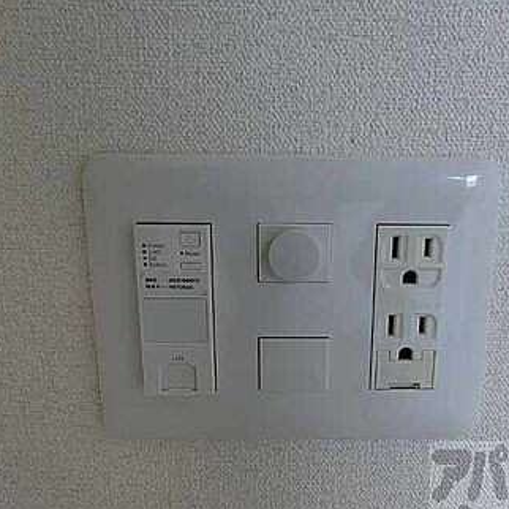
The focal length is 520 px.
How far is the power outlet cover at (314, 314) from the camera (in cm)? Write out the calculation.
Endpoints: (89, 296), (488, 296)
True size ≈ 15.9 cm
Apparent size = 488 − 89 = 399 px
Distance from the camera = focal length × true size / apparent size = 520 × 15.9 / 399 = 20.7 cm
